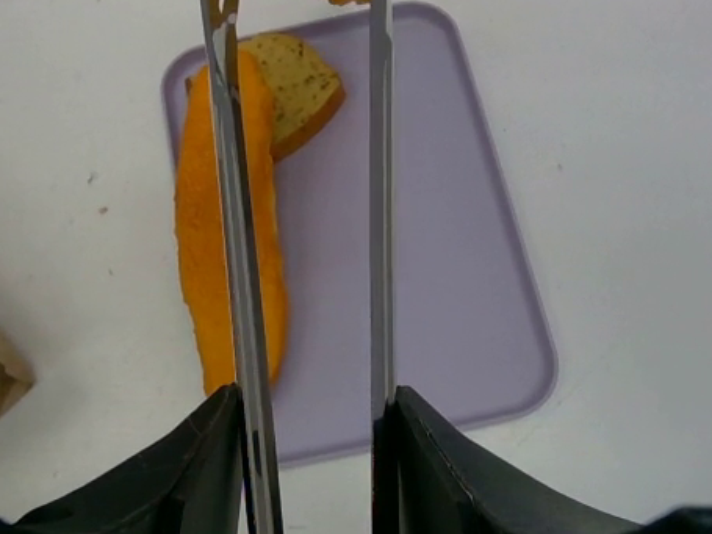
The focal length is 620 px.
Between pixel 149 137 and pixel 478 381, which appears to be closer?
pixel 478 381

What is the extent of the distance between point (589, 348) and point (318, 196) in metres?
0.206

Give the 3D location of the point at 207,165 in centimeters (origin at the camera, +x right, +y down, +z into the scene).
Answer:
(-9.1, -6.2, 37.5)

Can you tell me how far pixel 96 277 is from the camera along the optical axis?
1.364 ft

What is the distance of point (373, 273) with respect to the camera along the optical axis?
16.36 inches

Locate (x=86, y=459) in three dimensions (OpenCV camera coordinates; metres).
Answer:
(-0.173, 0.124, 0.380)

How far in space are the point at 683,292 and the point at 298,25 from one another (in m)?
0.332

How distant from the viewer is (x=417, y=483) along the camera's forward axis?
8.8 cm

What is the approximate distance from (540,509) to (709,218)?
1.382 feet

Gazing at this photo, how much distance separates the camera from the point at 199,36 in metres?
0.474

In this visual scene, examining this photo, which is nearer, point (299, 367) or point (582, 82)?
point (299, 367)

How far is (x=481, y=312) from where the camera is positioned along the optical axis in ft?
1.340

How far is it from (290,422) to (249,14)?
31.1cm

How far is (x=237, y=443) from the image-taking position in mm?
102

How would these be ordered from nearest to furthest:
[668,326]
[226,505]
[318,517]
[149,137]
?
1. [226,505]
2. [318,517]
3. [668,326]
4. [149,137]

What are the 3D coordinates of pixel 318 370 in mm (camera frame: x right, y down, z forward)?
(-25, 67, 396)

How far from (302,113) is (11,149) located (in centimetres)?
22.0

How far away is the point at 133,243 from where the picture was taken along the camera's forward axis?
423mm

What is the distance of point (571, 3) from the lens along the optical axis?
0.483 metres

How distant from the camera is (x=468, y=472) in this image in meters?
0.093

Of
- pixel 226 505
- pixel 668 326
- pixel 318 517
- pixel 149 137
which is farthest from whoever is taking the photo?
pixel 149 137

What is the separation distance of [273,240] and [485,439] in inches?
7.19
